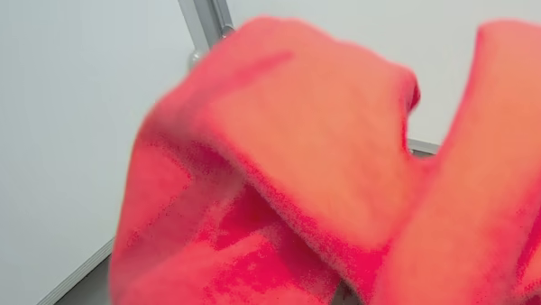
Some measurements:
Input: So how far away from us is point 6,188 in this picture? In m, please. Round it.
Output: 0.57 m
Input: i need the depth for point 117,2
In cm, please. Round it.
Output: 63 cm
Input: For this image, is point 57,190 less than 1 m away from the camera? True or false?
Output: true
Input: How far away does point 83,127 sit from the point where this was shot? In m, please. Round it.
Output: 0.63 m
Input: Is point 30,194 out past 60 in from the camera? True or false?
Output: false
